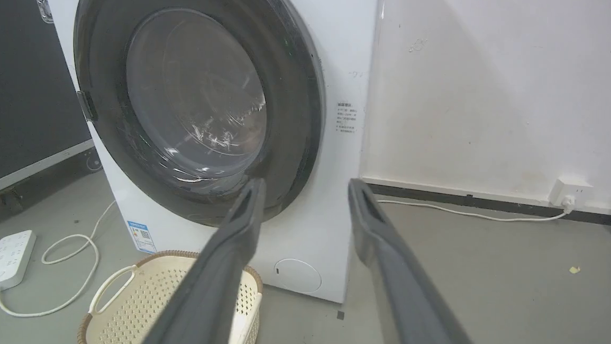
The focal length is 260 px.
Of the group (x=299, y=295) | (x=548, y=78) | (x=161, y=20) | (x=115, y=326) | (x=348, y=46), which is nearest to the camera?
(x=348, y=46)

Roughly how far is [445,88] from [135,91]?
85.6 cm

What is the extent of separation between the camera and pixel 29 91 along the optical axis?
0.894 m

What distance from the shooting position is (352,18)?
1.116ft

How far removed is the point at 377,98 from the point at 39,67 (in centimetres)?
126.5

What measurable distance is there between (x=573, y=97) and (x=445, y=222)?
1.754ft

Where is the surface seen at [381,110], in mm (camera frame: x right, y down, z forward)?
(263, -215, 908)

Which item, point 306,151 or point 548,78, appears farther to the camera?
point 548,78

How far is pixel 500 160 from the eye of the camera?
883 millimetres

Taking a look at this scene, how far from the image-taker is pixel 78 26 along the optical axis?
0.423 m

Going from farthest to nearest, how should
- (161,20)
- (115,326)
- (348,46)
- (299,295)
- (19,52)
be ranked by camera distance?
(19,52) → (299,295) → (115,326) → (161,20) → (348,46)

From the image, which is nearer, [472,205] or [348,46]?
[348,46]

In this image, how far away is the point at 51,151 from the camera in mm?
998

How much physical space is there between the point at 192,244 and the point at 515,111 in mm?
1032

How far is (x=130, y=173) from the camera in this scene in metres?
0.548

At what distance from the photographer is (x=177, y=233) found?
25.58 inches

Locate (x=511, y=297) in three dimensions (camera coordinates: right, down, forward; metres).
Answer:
(0.529, 0.321, 0.652)

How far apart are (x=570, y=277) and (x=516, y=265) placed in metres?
0.136

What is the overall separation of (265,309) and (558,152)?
3.365 feet

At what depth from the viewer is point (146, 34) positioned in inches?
17.59

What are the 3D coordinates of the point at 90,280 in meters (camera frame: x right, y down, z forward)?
(-0.600, 0.302, 0.687)

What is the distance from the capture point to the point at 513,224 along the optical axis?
0.897 m

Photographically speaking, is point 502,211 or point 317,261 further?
point 502,211
